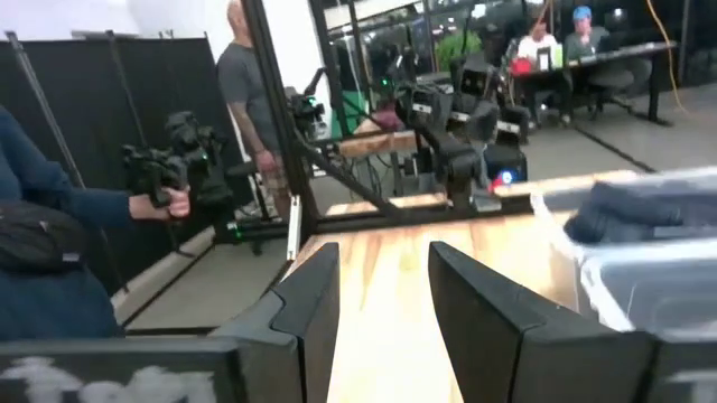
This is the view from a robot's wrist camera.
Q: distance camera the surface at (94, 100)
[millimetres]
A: 2442 mm
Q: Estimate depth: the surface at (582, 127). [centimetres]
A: 415.0 cm
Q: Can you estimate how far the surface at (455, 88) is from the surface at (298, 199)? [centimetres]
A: 43.6 cm
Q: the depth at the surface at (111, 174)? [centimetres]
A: 254.7 cm
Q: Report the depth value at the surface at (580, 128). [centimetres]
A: 412.3 cm
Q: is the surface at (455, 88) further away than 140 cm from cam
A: no
